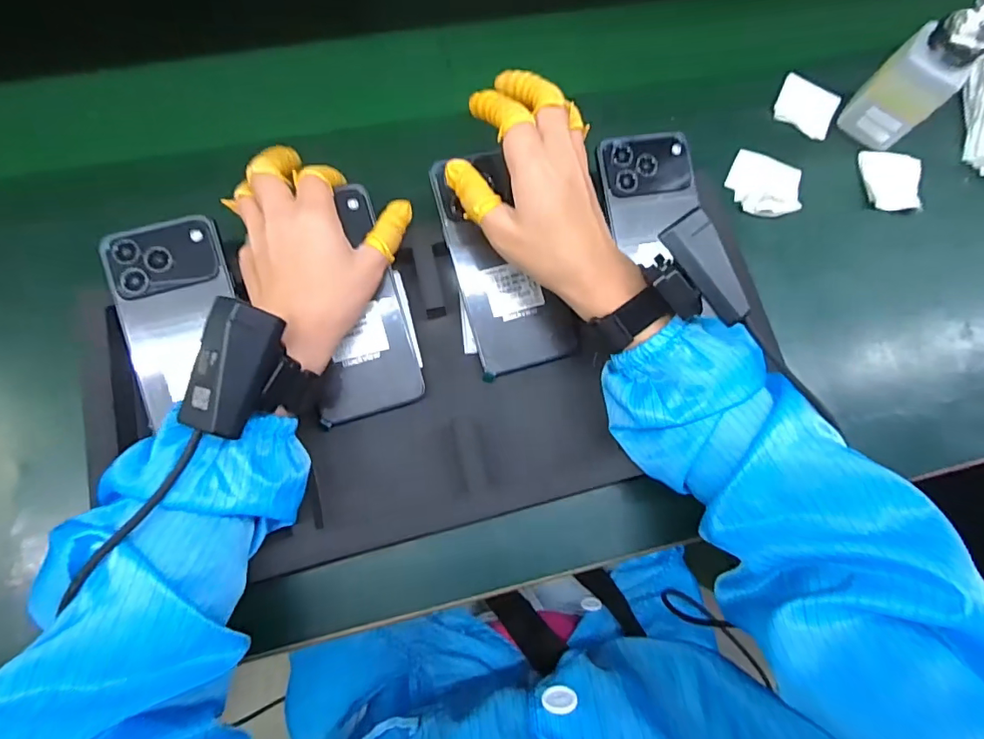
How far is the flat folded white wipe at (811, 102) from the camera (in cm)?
46.9
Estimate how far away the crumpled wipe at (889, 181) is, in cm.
45.7
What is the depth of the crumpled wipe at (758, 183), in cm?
44.5
